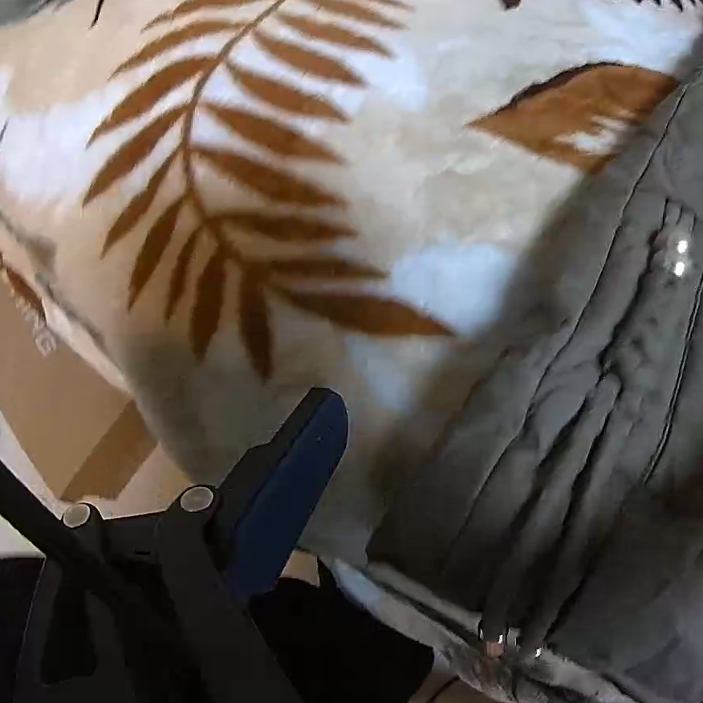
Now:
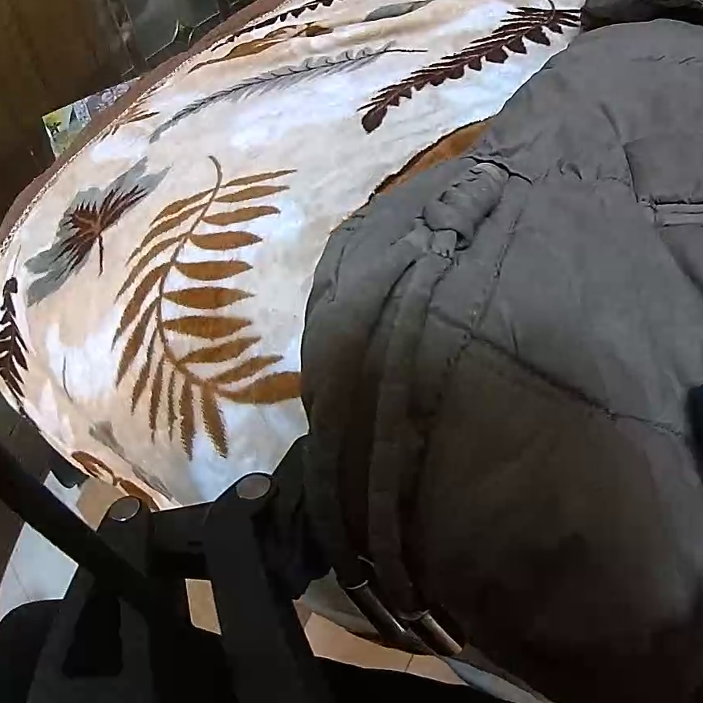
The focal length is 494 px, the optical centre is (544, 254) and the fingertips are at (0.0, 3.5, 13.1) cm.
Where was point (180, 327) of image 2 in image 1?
[221, 162]
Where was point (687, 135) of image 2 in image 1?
out of view
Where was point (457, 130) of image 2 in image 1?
[602, 63]
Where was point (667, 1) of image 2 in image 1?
out of view
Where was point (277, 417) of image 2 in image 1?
[365, 354]
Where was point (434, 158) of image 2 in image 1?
[591, 100]
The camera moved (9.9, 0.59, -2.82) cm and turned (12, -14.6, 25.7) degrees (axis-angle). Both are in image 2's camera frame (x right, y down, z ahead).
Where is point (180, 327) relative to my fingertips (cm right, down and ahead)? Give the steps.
Match in image 1: (221, 162)
Lens distortion: too large to triangulate
Depth ≈ 17.2 cm
Right of the camera ≈ -15.9 cm
Down from the camera ≈ 3.2 cm
Offset = (right, down, depth) - fingertips = (-15.9, 3.2, 17.2) - (0.0, 3.5, 13.1) = (-15.9, -0.3, 4.1) cm
Would closing now pinch that exact spot? no
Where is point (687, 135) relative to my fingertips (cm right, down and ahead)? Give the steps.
Match in image 1: out of view, so can't triangulate
Depth ≈ 18.9 cm
Right of the camera ≈ 5.7 cm
Down from the camera ≈ -4.8 cm
Offset = (right, down, depth) - fingertips = (5.7, -4.8, 18.9) - (0.0, 3.5, 13.1) = (5.7, -8.3, 5.8) cm
Would closing now pinch that exact spot? no
